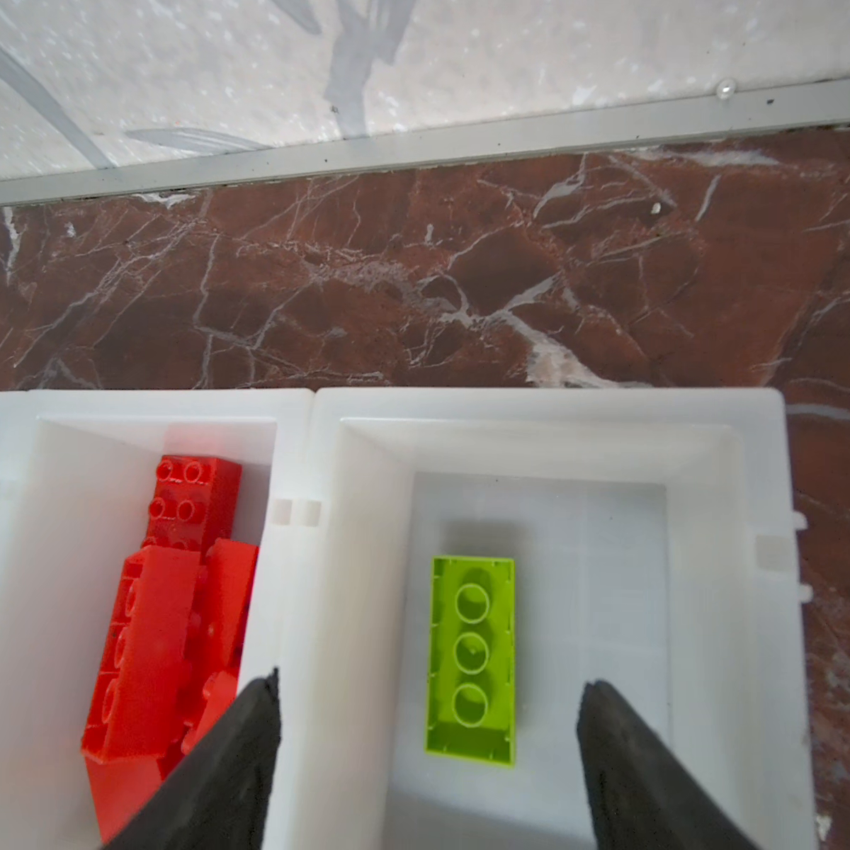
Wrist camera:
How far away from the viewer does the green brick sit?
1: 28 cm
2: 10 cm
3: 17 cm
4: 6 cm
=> 3
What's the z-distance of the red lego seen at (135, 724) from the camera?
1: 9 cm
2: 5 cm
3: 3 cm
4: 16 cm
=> 4
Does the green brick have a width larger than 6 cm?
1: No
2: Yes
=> 1
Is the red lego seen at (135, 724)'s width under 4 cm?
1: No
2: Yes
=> 2
